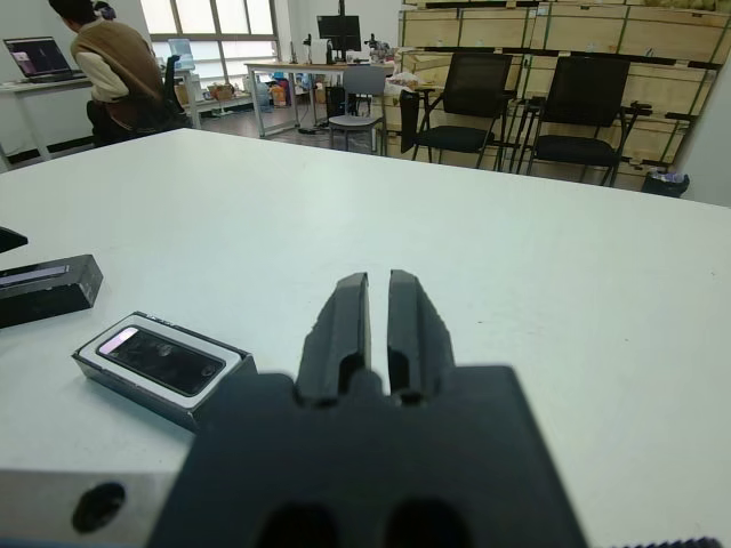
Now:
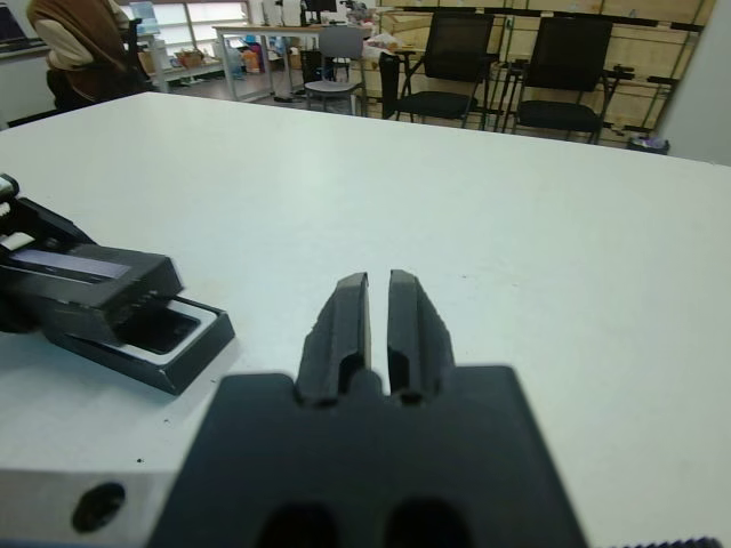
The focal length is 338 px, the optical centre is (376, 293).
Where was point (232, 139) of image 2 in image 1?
[258, 176]
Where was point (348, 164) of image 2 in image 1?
[366, 203]
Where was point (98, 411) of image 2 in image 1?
[123, 445]
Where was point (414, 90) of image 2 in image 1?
[432, 125]
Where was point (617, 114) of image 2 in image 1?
[635, 149]
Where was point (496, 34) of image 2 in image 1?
[514, 73]
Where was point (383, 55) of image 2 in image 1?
[403, 92]
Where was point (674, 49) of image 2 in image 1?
[692, 87]
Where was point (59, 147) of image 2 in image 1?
[98, 180]
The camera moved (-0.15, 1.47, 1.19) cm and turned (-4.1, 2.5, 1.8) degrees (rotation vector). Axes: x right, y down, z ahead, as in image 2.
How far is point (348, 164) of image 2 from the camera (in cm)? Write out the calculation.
Match in image 1: (366, 203)
Lens distortion: small
Corrected for the turn = (366, 203) rotated by (4.1, -2.5, -1.8) degrees = (348, 177)
Disparity in y = 177 - 164 = 13 px
Pixels from centre = 177 - 293 = -116 px
Depth = (focal length · move down - pixels from centre · move ahead) / disparity = (338 · 1.47 - (-116) · 1.19) / 13 = (496.86 - (-138.04)) / 13 = 634.9 / 13 = 48.8 cm
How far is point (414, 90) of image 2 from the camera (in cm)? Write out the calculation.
Match in image 1: (432, 125)
Lens distortion: small
Corrected for the turn = (432, 125) rotated by (4.1, -2.5, -1.8) degrees = (413, 93)
Disparity in y = 93 - 90 = 3 px, too small to triangulate
Depth by eye ≈ 249.7 cm
